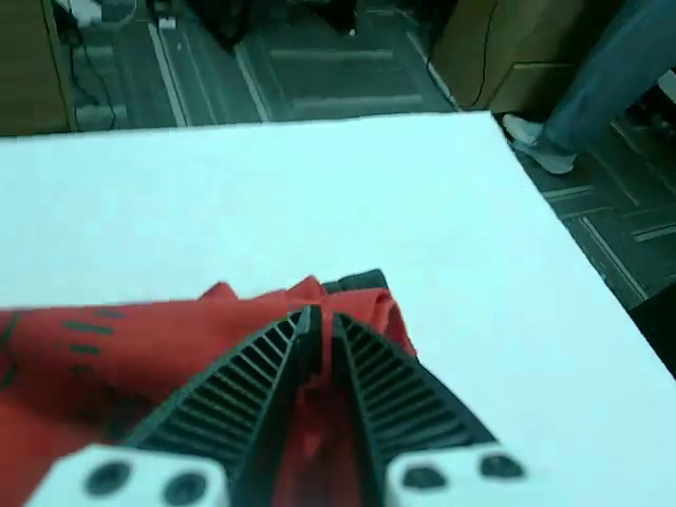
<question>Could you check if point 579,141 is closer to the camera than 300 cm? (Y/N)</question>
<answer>Y.</answer>
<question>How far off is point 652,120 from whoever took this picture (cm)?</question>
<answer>199.7</answer>
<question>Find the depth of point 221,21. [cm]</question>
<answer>154.7</answer>
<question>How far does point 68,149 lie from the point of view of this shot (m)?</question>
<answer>0.275</answer>
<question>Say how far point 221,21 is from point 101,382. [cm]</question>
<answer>162.8</answer>
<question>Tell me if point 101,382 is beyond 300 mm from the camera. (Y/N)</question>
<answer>N.</answer>
